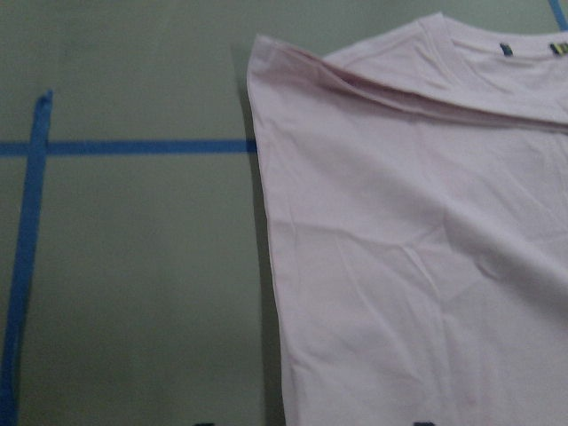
What distance is the spot at pixel (x=455, y=285) from the camera at?
Looks like 0.249 meters.
At what distance from the camera does the spot at pixel (x=263, y=145) appear?
0.260 meters.
What's the z-distance of the spot at pixel (x=518, y=166) from the camera?
The depth is 0.286 meters.
Looking at this photo, what's the depth of the spot at pixel (x=514, y=67)?
0.315 meters.
The spot at pixel (x=222, y=136) further away than the spot at pixel (x=43, y=256)? Answer yes or no.
yes
the depth at the spot at pixel (x=242, y=349)?
The camera is 0.220 meters from the spot at pixel (x=242, y=349).
Quick check: how far is the spot at pixel (x=455, y=285) from the spot at pixel (x=222, y=136)?
roughly 0.170 meters
